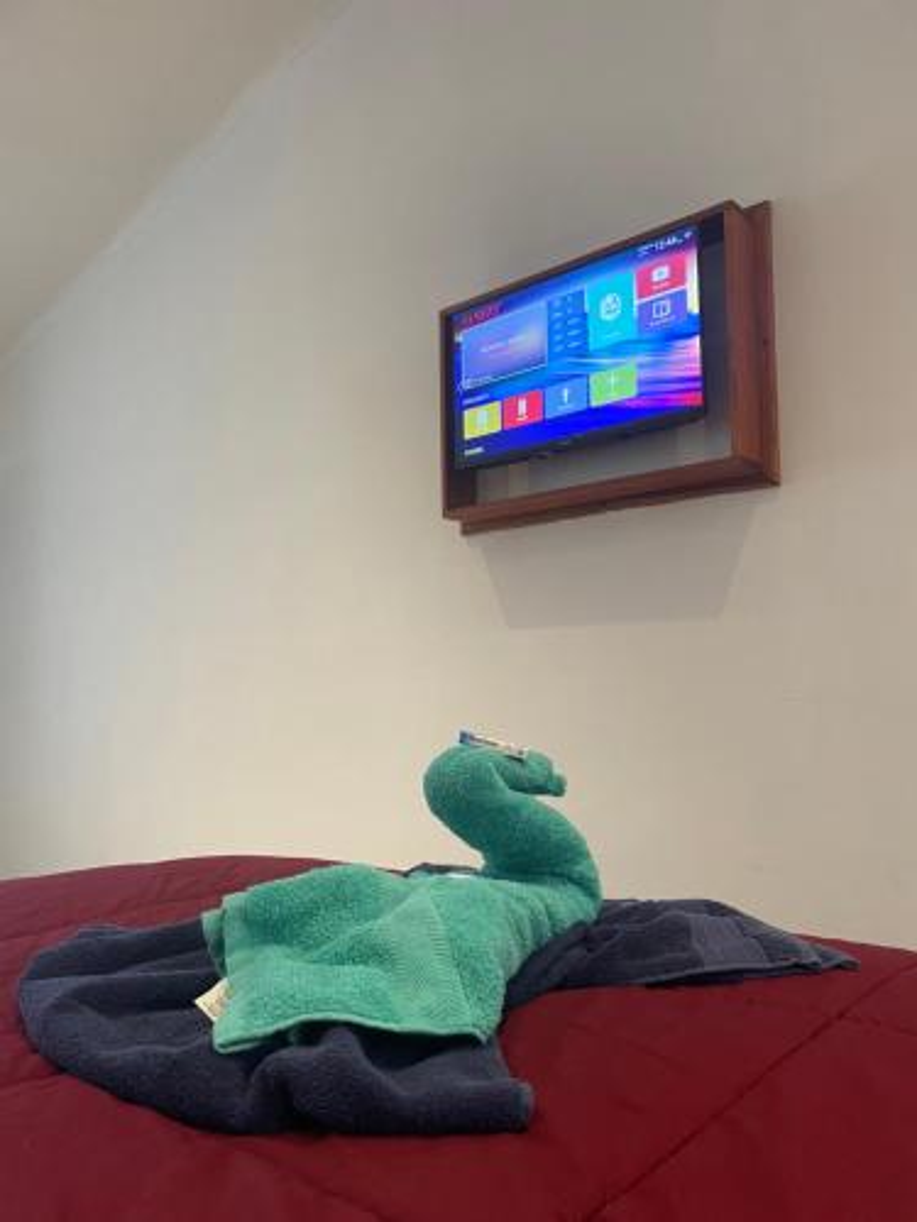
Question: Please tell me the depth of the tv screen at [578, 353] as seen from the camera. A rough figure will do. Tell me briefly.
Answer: That's 3.0 m.

